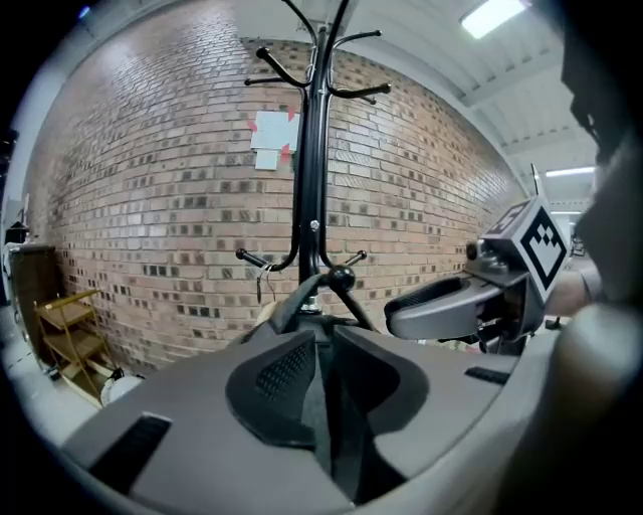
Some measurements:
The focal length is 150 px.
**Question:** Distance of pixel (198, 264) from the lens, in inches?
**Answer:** Looks like 20.6 inches.

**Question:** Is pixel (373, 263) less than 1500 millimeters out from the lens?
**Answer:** Yep.

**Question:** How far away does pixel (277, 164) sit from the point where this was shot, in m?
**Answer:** About 0.553 meters from the camera.

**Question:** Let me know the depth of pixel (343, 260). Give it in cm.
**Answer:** 66.6 centimeters, roughly.

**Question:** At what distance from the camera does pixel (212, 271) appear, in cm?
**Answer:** The camera is 54.1 centimeters from pixel (212, 271).

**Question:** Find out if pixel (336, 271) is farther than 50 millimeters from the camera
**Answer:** Yep.

